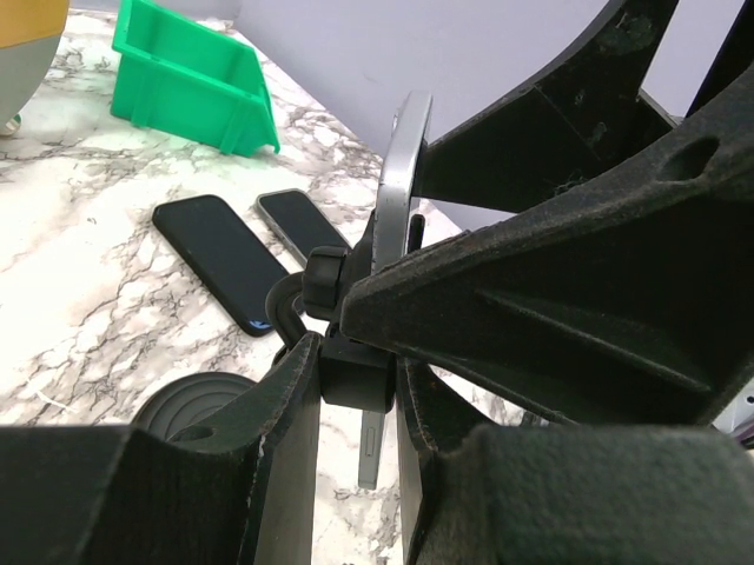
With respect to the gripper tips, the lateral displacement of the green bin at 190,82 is 18.1 cm to the left.
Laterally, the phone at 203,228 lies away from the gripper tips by 15.4 cm to the left.
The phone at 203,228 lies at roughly 41.7 cm from the camera.
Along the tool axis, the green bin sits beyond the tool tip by 36.4 cm.
